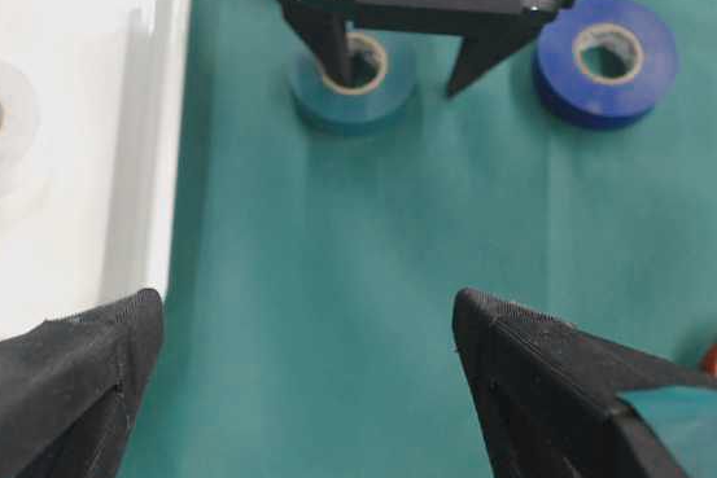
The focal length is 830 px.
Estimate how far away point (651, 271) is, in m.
0.43
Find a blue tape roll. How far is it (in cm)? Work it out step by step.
Position in the image: (594, 102)
Edges: (574, 123), (634, 3)
Size in the image = √((634 − 574)² + (123 − 3)²) = 134 px
Real size ≈ 7.8 cm
Depth = focal length × real size ÷ size in the image = 830 × 7.8 ÷ 134 = 48.3 cm
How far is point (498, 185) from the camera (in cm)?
44.8
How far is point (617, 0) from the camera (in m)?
0.46
